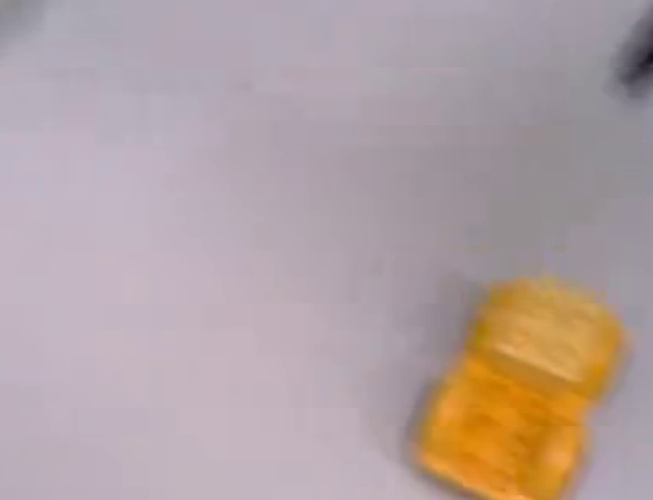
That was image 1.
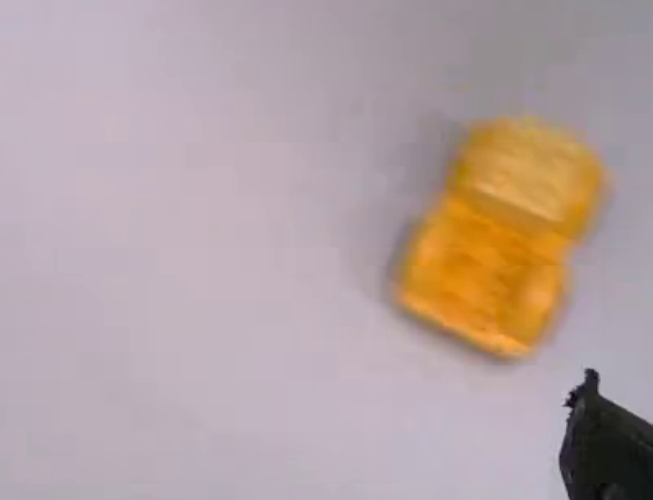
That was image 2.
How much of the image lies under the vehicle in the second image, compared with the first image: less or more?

more

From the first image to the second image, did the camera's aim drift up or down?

down

